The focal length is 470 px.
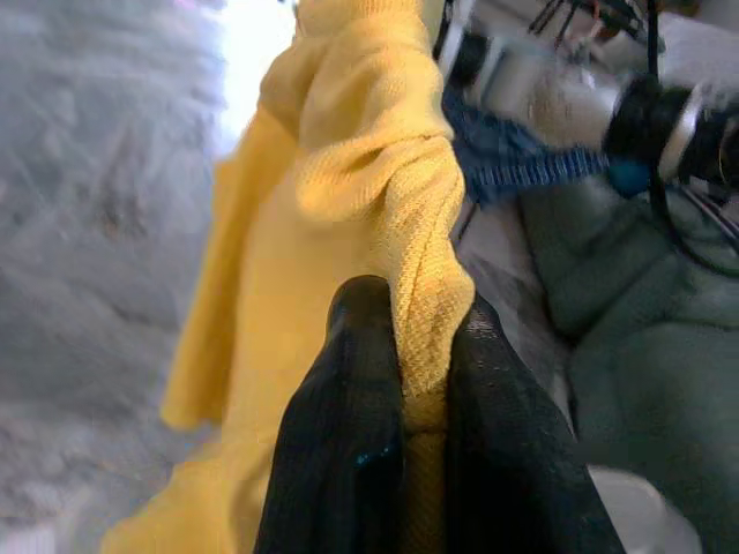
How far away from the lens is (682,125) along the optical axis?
0.31 metres

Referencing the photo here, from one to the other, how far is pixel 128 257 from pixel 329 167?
1.11 metres

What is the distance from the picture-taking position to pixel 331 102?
12.7 cm

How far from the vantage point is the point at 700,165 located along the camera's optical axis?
312mm

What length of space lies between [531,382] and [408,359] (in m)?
0.02

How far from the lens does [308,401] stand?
0.06 meters

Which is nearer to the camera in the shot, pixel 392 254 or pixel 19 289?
pixel 392 254

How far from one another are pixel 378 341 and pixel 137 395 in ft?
3.20

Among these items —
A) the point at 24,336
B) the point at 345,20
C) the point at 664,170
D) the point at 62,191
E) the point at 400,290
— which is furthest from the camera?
the point at 62,191

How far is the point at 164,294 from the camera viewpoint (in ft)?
3.41

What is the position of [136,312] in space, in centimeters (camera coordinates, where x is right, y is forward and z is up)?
(-50.8, 98.8, -7.6)

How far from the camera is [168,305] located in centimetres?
102.9

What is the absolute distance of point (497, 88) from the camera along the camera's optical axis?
13.63 inches

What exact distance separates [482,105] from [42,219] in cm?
106.9

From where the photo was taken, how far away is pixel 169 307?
1027 millimetres

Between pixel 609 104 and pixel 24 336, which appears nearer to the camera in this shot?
pixel 609 104

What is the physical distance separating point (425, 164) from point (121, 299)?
1.06 m

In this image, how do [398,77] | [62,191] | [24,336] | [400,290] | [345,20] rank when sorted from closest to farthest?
[400,290], [398,77], [345,20], [24,336], [62,191]

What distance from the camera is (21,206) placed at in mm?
1037

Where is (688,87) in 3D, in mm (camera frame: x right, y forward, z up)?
(217, 324, 132)

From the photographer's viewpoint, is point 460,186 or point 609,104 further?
point 609,104

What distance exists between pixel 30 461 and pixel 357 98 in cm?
92.6

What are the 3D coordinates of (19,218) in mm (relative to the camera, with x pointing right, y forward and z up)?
(-780, 1014, 126)
